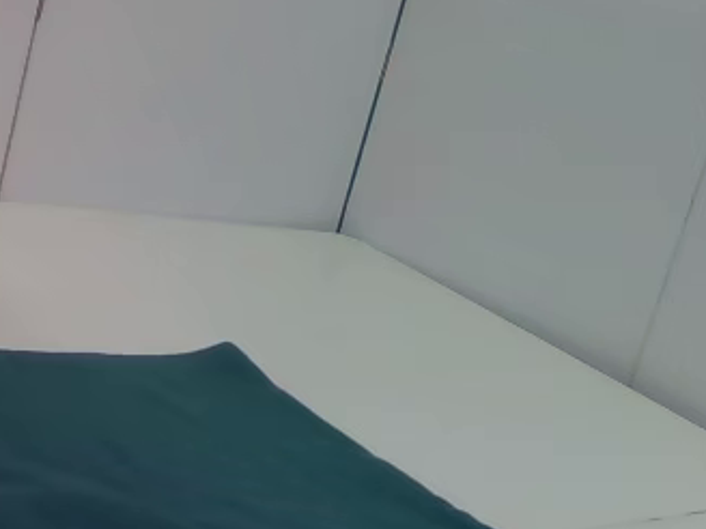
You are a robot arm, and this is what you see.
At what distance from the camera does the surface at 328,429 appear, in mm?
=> 791 millimeters
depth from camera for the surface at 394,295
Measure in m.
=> 1.163 meters
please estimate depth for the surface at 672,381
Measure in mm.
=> 1062 millimeters
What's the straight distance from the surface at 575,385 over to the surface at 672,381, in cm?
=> 8.5 centimeters
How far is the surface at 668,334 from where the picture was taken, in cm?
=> 106.3 centimeters
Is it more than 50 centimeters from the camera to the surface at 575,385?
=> yes
